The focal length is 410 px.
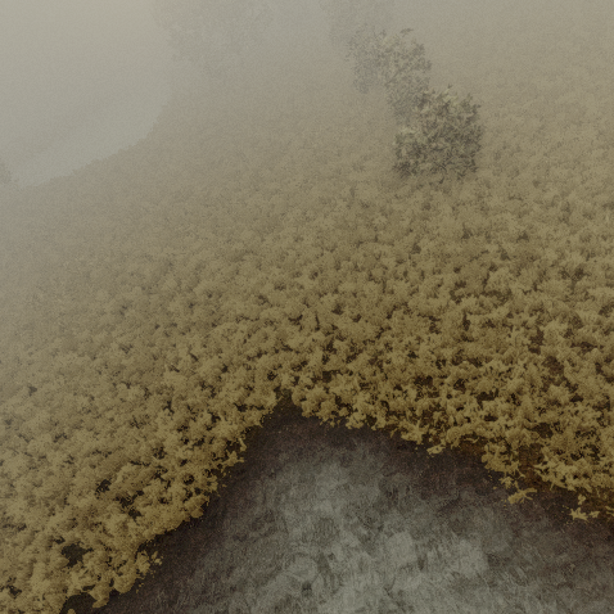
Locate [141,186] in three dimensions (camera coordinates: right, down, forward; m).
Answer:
(-11.17, -8.15, 28.31)

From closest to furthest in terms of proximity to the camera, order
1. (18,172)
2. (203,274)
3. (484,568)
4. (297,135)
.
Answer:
1. (484,568)
2. (203,274)
3. (297,135)
4. (18,172)

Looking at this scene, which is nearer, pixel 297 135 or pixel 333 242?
pixel 333 242

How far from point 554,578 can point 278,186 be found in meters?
17.8

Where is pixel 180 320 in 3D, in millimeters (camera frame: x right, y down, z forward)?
(-4497, 482, 14790)

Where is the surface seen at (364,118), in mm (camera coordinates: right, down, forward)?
(3017, -9842, 21553)

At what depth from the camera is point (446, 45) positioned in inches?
1069

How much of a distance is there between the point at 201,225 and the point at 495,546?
57.7 ft

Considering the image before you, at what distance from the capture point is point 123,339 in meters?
15.1

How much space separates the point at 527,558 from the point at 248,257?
12.8 metres

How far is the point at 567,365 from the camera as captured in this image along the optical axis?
8731mm

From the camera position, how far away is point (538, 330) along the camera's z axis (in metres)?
9.72

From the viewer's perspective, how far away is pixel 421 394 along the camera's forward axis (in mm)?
9648

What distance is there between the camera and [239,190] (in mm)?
22150

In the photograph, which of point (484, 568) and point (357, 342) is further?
point (357, 342)

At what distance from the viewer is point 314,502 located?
8860mm

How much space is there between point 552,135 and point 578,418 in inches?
439

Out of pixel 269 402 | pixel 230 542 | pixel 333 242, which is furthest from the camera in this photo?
pixel 333 242

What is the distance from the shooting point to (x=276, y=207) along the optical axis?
18.6 m

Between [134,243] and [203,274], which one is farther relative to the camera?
[134,243]

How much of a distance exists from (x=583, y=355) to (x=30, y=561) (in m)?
13.9
